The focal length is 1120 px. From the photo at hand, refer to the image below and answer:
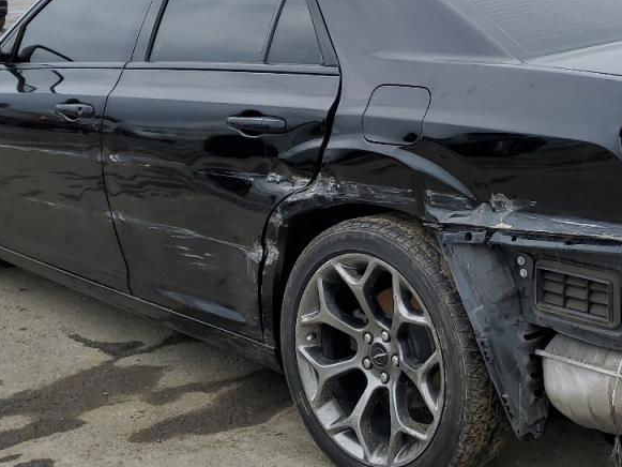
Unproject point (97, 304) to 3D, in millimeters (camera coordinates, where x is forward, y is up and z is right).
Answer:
(5001, -301, -909)

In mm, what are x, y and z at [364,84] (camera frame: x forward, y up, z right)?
(3035, 407, 145)

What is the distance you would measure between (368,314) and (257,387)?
39.8 inches

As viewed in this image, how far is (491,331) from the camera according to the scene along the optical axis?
2.68 m

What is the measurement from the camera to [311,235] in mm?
3292

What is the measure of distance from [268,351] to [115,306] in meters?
1.08

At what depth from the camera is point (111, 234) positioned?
13.2 feet

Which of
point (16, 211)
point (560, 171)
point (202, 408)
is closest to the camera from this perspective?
point (560, 171)

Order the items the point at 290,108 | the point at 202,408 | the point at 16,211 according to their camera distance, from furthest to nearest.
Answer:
the point at 16,211 → the point at 202,408 → the point at 290,108

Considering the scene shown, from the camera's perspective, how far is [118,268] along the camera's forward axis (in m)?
4.04

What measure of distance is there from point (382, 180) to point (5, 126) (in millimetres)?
2135

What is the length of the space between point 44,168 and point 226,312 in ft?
3.77

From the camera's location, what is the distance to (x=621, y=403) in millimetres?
2519

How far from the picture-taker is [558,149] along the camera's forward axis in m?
2.51

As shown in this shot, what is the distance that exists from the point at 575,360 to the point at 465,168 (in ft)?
1.74

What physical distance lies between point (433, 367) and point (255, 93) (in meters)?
1.00

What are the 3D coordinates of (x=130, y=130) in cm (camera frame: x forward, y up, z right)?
(377, 34, -59)

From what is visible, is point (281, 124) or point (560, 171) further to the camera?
point (281, 124)

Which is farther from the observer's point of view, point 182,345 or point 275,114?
point 182,345

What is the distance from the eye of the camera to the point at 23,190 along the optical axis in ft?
14.8

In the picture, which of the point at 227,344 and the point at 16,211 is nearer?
the point at 227,344

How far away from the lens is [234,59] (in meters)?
3.51

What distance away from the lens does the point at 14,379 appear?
4.22 m
